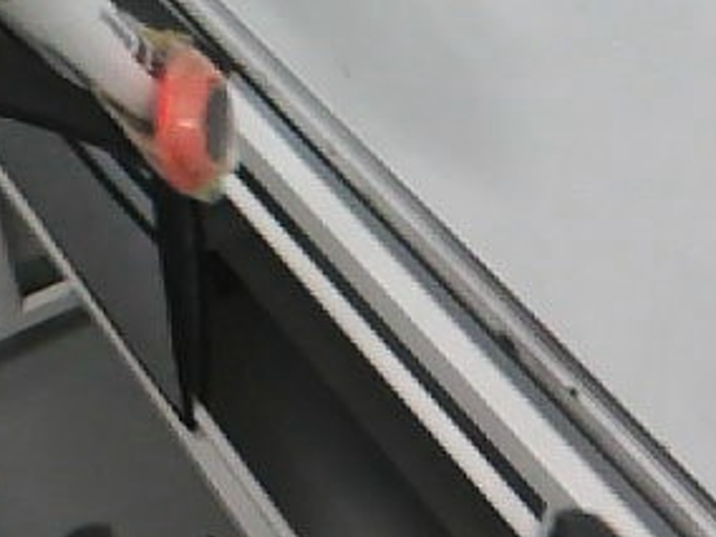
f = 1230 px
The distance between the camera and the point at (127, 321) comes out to 83.4 centimetres.
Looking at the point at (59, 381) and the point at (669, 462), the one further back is the point at (59, 381).
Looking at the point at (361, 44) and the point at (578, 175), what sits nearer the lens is the point at (578, 175).
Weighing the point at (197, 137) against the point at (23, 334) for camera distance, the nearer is the point at (197, 137).
